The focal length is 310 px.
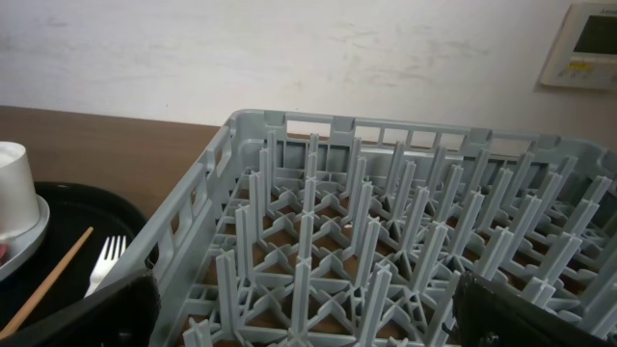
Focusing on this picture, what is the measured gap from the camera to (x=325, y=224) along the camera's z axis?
0.352 meters

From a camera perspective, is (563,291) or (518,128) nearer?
(563,291)

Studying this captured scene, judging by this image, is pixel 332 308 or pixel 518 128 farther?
pixel 518 128

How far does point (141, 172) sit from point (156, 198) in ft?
0.267

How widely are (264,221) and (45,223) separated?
0.220 metres

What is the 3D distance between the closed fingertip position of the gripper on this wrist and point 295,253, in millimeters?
230

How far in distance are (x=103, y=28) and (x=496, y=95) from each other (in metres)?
0.730

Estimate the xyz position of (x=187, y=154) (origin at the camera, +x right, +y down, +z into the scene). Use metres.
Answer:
(-0.199, -0.030, 0.527)

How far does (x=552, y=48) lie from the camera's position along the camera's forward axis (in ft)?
1.698

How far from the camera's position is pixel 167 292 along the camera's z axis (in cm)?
22.8

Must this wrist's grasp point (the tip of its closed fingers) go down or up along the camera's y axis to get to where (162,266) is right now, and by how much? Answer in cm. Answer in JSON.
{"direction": "down", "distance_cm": 3.4}

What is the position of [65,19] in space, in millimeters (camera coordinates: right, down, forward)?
(-444, -282, 572)

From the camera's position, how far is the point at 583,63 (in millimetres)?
521

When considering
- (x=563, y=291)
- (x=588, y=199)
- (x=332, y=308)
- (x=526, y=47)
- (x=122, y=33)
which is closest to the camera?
(x=332, y=308)

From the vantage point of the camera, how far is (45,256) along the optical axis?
0.309 meters

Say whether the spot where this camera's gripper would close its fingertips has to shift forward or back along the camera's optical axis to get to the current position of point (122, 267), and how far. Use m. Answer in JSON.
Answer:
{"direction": "forward", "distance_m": 0.088}

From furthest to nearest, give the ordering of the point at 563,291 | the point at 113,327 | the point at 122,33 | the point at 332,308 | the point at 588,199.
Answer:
the point at 122,33 → the point at 588,199 → the point at 563,291 → the point at 332,308 → the point at 113,327

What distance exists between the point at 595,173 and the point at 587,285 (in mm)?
169

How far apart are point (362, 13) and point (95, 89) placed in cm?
54.2

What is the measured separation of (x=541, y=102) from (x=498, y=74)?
0.328ft

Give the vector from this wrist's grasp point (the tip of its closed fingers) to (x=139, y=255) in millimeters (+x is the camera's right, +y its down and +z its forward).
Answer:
(-104, 17, 100)

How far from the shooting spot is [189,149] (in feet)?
1.778

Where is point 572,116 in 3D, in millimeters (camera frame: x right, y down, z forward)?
(490, -104, 569)

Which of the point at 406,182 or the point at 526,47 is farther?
the point at 526,47

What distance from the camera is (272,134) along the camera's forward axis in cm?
43.1

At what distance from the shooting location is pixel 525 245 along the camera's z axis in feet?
1.123

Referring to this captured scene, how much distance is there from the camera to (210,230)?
31.8cm
